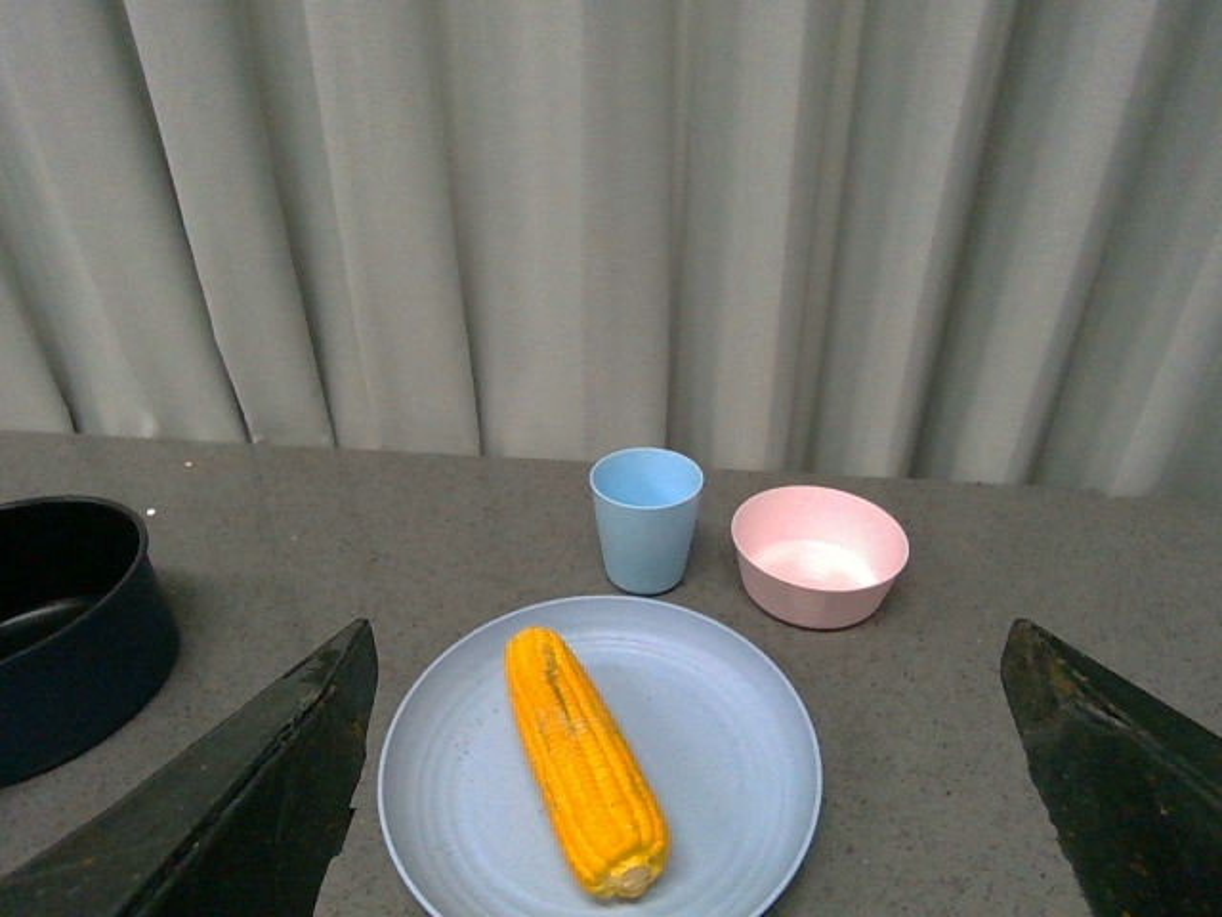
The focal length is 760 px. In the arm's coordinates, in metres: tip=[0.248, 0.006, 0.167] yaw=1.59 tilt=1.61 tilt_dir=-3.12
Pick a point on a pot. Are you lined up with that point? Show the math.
Pot: pixel (67, 633)
Spot straight below the gripper: below the image
Error right in the image ≈ -0.299 m
Error up in the image ≈ 0.230 m
Image right, in the arm's axes = (cos(yaw), sin(yaw)) = (cos(1.59), sin(1.59)) = (-0.019, 1.000)
Image up, in the arm's axes = (-sin(yaw), cos(yaw)) = (-1.000, -0.019)
Move = error right * image right + error up * image up = -0.299 * (-0.019, 1.000) + 0.230 * (-1.000, -0.019) = (-0.224, -0.303) m
Goal = tip + move = (0.248, 0.006) + (-0.224, -0.303) = (0.024, -0.297) m
Distance to move = sqrt((-0.224)^2 + (-0.303)^2) = 0.377 m
Lined up (within 0.02 m)? 0.377 >= 0.02, so no
